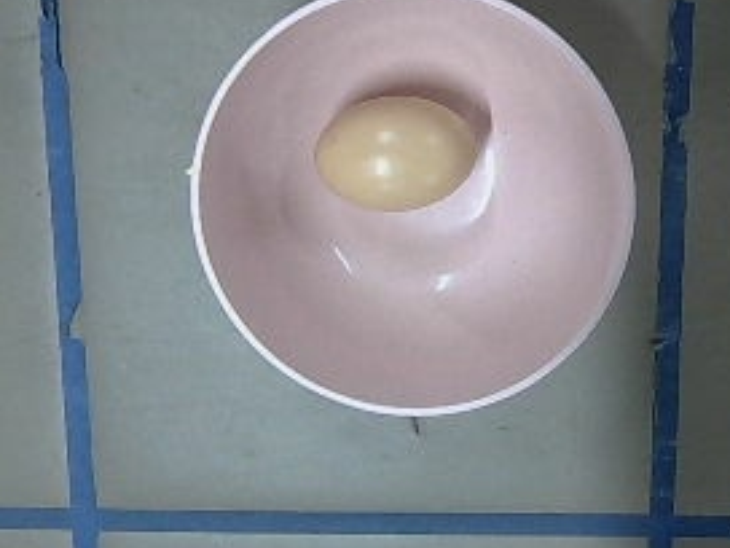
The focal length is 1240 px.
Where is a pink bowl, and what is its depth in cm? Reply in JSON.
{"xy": [438, 310], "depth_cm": 47.6}
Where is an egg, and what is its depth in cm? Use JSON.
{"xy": [395, 151], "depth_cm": 44.6}
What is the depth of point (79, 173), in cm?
48.7
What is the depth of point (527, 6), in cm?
47.2
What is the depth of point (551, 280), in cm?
45.8
